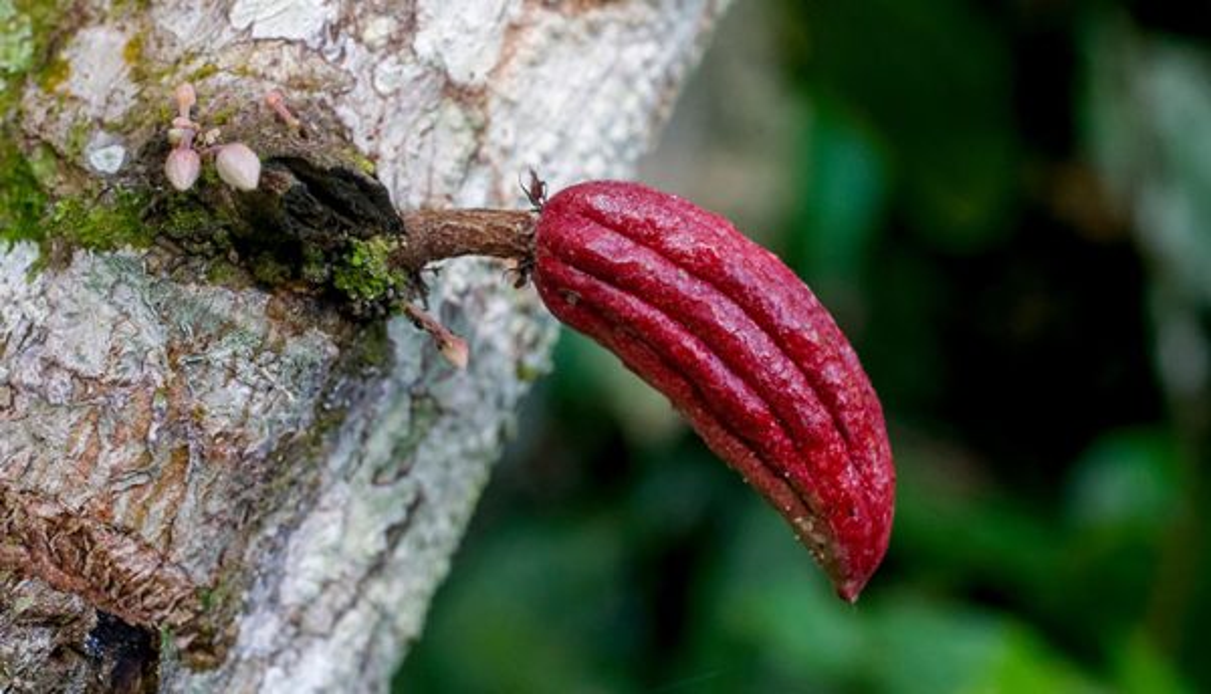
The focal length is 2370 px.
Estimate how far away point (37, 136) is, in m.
0.44
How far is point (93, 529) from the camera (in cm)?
42.3
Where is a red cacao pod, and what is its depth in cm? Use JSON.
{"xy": [731, 356], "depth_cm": 43.8}
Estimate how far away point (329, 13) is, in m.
0.45
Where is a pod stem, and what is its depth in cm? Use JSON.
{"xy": [465, 237], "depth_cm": 44.4}
